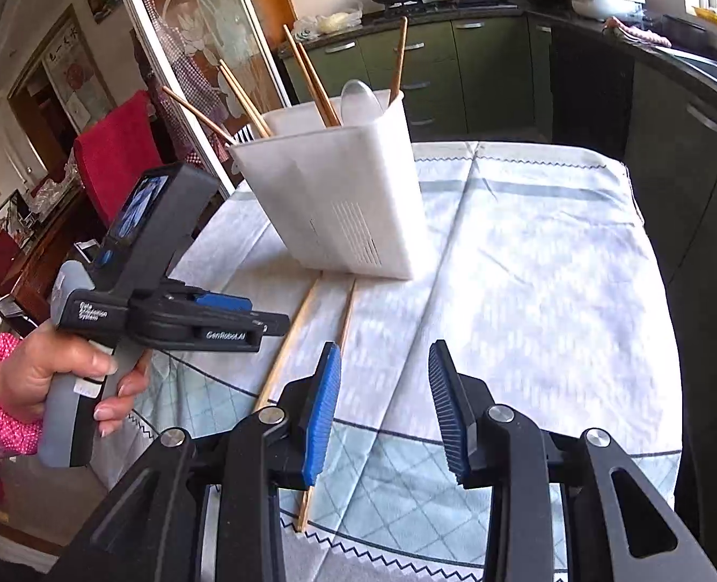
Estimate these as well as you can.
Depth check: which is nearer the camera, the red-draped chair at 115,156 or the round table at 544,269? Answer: the round table
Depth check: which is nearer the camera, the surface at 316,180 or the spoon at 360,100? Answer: the spoon at 360,100
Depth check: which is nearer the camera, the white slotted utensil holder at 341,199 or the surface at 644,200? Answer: the white slotted utensil holder at 341,199
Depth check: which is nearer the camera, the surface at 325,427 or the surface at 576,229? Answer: the surface at 325,427
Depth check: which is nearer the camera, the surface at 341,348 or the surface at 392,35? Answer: the surface at 341,348
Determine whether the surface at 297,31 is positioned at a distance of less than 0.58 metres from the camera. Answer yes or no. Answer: no
